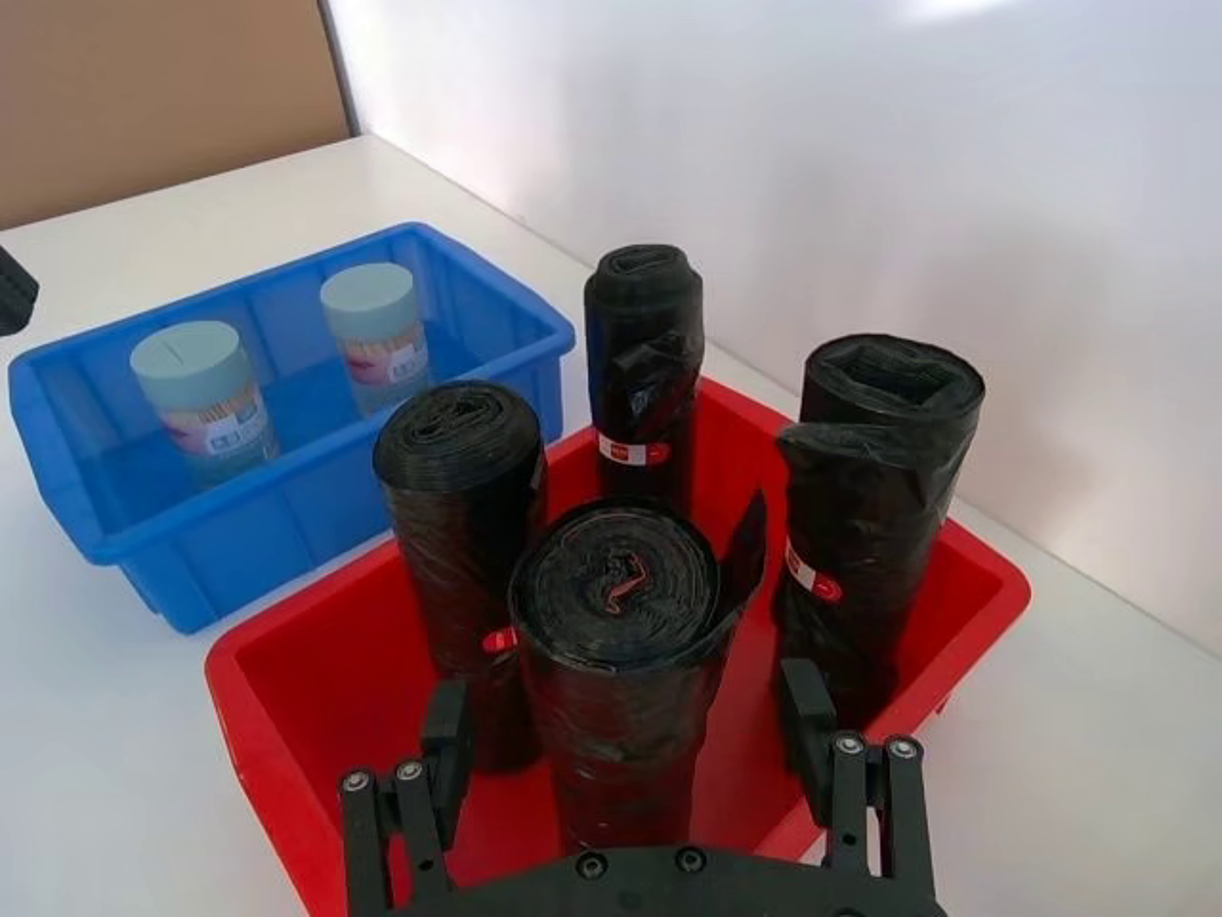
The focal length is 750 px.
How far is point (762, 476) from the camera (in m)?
0.344
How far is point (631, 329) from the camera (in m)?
0.253
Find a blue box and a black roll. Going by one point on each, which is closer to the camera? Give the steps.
Blue box: at (115, 537), depth ~ 29.3 cm
Black roll: at (615, 631), depth ~ 14.9 cm
Compare the depths: 14.9 < 29.3
Closer to the camera: black roll
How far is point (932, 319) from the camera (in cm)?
36.3
